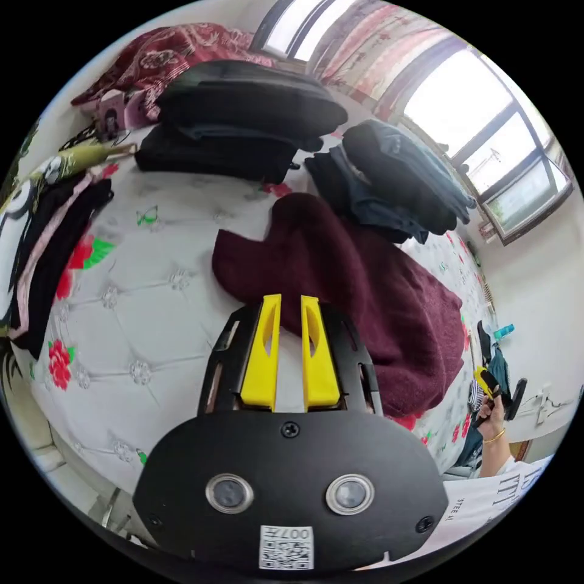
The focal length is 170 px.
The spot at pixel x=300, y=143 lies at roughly 270mm from the camera.
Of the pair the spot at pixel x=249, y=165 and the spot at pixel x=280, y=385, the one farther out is the spot at pixel x=249, y=165.
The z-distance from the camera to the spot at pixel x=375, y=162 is 237mm.
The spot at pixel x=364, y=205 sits 288mm from the camera.
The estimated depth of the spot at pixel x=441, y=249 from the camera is 613mm.
